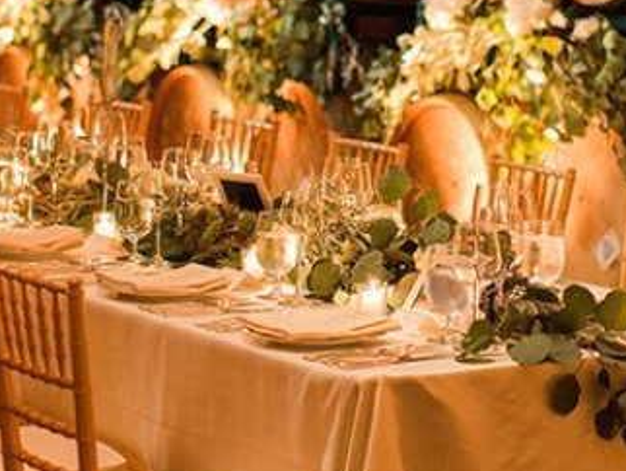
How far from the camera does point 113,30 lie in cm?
843

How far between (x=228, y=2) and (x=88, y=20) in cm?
170

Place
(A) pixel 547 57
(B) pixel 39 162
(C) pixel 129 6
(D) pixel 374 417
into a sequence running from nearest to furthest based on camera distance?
1. (D) pixel 374 417
2. (B) pixel 39 162
3. (A) pixel 547 57
4. (C) pixel 129 6

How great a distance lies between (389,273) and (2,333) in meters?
0.85

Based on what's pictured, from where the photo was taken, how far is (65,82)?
12107 mm

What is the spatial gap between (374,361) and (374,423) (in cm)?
24

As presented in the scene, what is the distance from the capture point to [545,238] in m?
5.18

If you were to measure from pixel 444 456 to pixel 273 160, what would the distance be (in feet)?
15.3

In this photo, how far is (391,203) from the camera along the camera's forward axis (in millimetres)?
6079

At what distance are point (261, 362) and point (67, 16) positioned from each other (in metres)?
7.08

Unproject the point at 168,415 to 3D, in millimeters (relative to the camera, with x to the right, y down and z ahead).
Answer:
(-257, 319, 5335)

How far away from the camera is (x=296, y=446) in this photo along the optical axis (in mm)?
4821

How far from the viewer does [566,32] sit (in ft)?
29.2

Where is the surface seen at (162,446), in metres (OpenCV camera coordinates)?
(-0.27, 0.38, 5.39)

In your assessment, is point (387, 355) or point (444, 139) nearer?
point (387, 355)

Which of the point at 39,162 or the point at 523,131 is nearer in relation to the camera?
the point at 39,162

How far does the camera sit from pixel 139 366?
17.9ft

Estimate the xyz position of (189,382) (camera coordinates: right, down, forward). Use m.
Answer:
(-0.21, 0.26, 5.22)

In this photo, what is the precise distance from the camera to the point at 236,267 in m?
6.04

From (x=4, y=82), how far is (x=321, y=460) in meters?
8.19

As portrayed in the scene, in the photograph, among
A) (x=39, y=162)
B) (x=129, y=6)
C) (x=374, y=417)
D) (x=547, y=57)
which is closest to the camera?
(x=374, y=417)

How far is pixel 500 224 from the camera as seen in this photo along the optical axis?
211 inches

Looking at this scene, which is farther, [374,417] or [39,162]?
[39,162]
